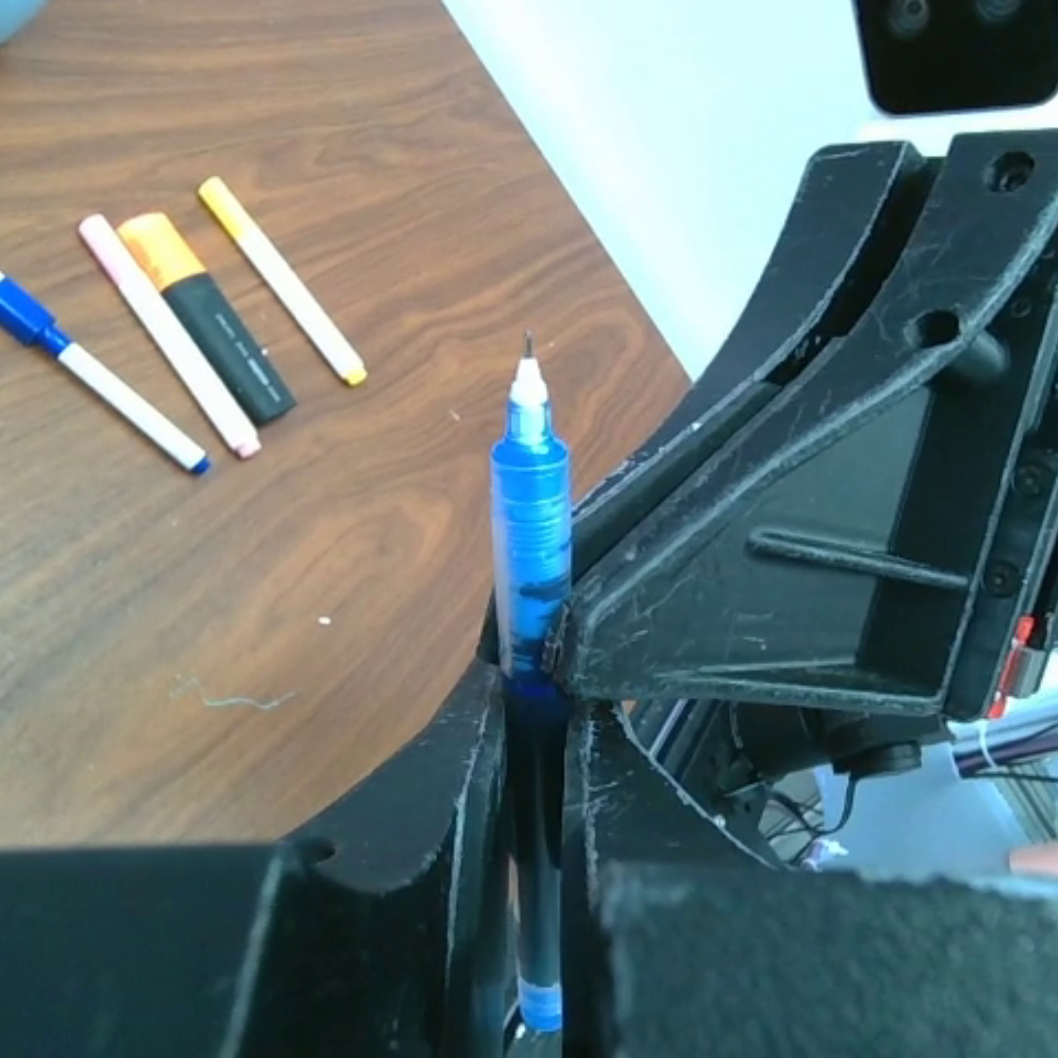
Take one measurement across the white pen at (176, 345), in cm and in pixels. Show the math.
Physical span ≈ 12.4 cm
Edge pixels: (88, 219), (253, 453)
Span in pixels = √((253 - 88)² + (453 - 219)²) = 286 px
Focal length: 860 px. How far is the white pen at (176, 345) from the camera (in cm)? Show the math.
Depth = focal length × physical span / span in pixels = 860 × 12.4 / 286 = 37.3 cm
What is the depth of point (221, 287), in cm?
42.3
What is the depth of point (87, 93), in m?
0.408
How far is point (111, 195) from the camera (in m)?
0.397
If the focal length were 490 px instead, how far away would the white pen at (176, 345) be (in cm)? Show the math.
Depth = focal length × physical span / span in pixels = 490 × 12.4 / 286 = 21.2 cm
